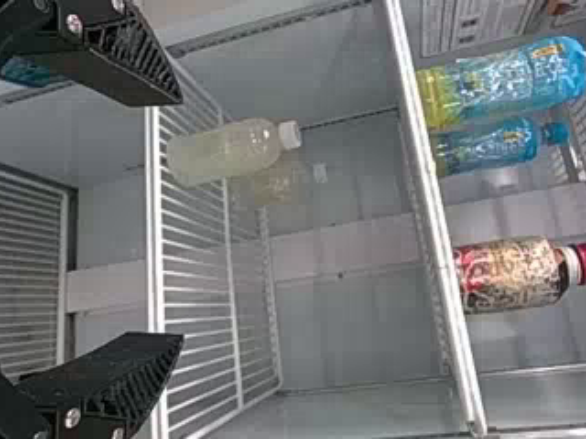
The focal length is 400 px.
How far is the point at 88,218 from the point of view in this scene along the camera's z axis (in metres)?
0.915

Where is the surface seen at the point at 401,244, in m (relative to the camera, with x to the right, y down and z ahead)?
(0.188, 0.043, 0.670)

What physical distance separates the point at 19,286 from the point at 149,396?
81.5 cm

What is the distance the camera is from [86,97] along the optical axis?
23.83 inches

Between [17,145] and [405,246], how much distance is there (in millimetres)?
697

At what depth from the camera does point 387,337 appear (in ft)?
2.188

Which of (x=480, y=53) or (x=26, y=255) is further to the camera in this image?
(x=26, y=255)

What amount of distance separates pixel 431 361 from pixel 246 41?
0.558 m

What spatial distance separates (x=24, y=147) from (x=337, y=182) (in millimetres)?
558

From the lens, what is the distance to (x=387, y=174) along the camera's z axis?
28.27 inches

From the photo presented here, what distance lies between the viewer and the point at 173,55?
1.711ft

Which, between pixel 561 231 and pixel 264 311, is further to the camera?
pixel 264 311

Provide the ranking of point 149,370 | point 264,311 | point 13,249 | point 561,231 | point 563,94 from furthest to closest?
point 13,249 → point 264,311 → point 561,231 → point 563,94 → point 149,370

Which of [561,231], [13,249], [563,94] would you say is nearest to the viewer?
[563,94]

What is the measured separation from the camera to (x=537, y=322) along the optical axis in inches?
23.66

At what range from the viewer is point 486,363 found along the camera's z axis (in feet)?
1.995

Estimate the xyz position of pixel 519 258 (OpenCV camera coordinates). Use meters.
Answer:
(0.201, 0.035, 0.337)

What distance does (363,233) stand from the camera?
0.695 m

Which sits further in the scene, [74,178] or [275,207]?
[74,178]

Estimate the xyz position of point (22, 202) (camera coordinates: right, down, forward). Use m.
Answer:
(-0.540, -0.035, 0.843)

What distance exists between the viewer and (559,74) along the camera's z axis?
0.351 metres

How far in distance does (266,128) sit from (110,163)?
1.654 ft

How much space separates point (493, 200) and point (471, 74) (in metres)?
0.325
